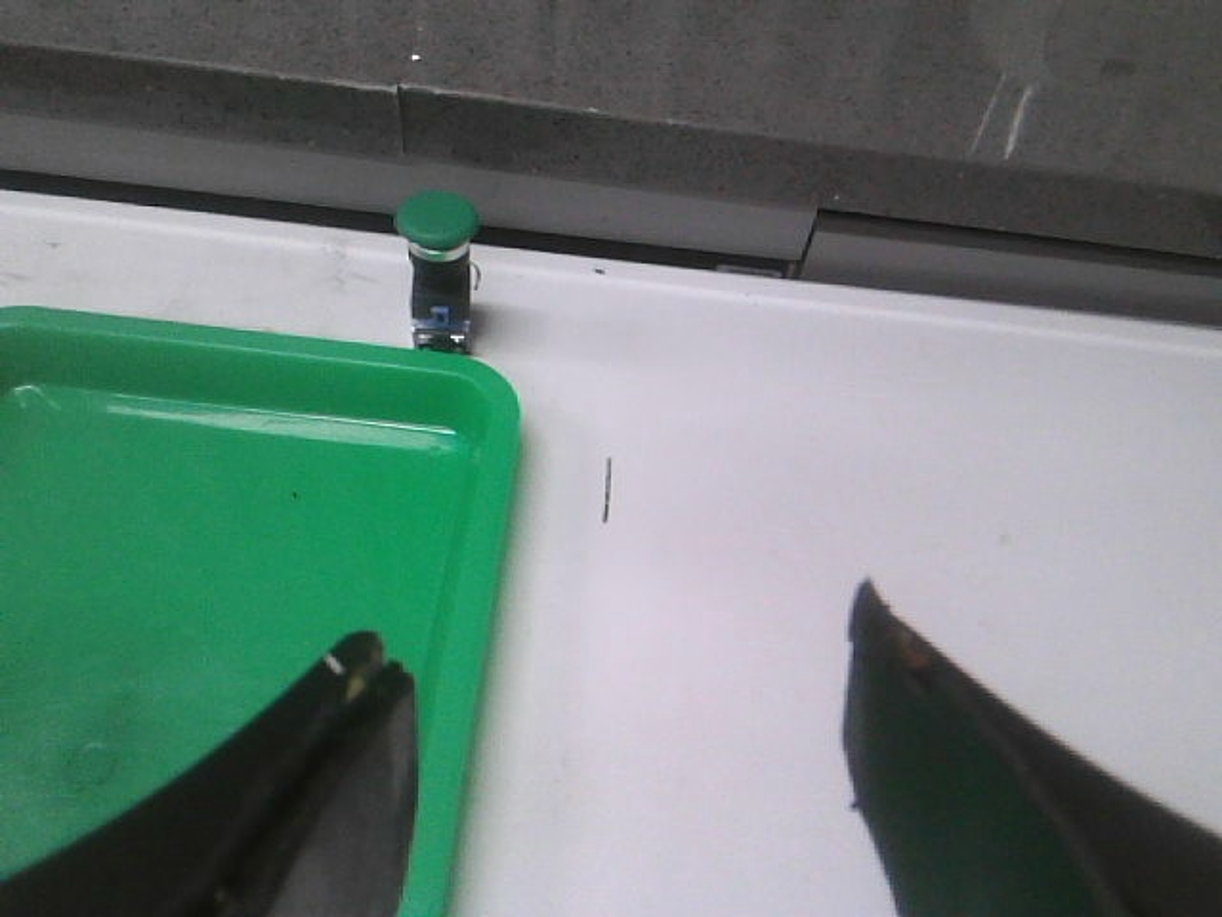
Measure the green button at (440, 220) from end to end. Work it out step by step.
Real span ~ 3.7 cm
Edges: (396, 220), (478, 220)
Span in the image = 478 - 396 = 82 px
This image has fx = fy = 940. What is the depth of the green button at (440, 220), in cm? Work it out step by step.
Depth = focal length * real span / span in the image = 940 * 3.7 / 82 = 42.4 cm
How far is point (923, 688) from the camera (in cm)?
9.2
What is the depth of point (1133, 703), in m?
0.40
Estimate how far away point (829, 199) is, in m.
0.50
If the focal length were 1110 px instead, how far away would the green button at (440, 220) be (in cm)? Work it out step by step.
Depth = focal length * real span / span in the image = 1110 * 3.7 / 82 = 50.1 cm
